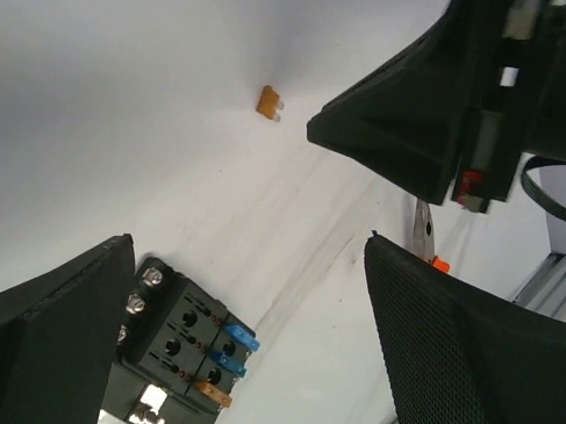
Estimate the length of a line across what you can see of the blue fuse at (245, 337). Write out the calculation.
True span: about 1.9 cm
Edge pixels: (228, 325), (259, 348)
Span in pixels = sqrt((259 - 228)^2 + (348 - 325)^2) = 39 px
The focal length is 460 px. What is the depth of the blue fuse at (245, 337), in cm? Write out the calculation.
Distance = focal length * true span / span in pixels = 460 * 1.9 / 39 = 22.4 cm
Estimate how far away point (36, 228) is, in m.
0.19
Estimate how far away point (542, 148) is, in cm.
17.2
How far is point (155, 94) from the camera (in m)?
0.23
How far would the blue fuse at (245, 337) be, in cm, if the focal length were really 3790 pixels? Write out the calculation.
Distance = focal length * true span / span in pixels = 3790 * 1.9 / 39 = 184.6 cm
